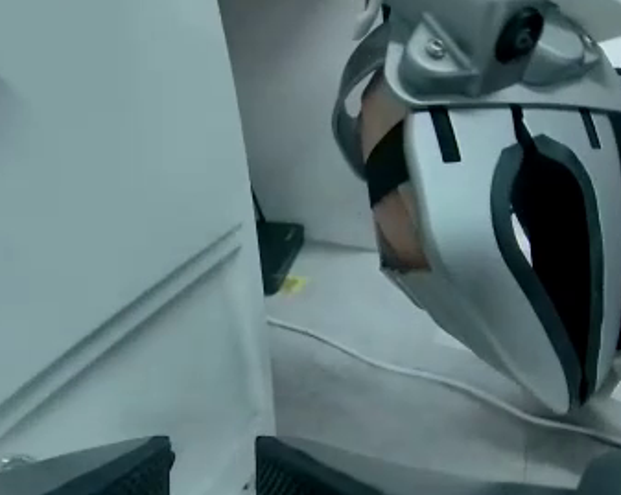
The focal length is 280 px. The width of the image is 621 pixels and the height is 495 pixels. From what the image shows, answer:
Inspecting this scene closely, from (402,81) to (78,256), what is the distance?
11.9cm

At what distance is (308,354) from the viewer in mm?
412

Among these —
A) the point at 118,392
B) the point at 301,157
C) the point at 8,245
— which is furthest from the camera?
the point at 301,157

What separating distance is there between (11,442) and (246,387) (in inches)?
6.18

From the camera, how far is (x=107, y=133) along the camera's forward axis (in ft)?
0.218

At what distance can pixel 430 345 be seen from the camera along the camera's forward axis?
0.436 metres

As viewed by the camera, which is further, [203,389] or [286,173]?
[286,173]

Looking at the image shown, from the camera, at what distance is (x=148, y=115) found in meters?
0.079

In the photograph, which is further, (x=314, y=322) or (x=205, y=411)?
(x=314, y=322)

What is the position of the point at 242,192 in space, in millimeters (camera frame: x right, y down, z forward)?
(-32, -28, 136)

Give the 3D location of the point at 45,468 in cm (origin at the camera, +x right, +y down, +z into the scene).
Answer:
(-6.0, 5.3, 3.3)

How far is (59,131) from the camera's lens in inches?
2.06

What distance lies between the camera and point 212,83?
0.351ft

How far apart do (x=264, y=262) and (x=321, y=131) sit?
0.315 m

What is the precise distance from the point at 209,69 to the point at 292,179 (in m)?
0.596

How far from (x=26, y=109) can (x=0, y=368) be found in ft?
0.228

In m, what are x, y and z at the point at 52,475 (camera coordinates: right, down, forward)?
(-0.056, 0.053, 0.031)

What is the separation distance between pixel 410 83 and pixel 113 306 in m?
0.126

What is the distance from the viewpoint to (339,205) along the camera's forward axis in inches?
26.92

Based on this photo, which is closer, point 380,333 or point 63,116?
point 63,116

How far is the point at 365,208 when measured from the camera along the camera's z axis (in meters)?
0.669

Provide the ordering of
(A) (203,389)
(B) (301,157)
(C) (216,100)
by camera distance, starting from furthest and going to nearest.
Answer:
(B) (301,157)
(A) (203,389)
(C) (216,100)

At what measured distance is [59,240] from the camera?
0.055 metres
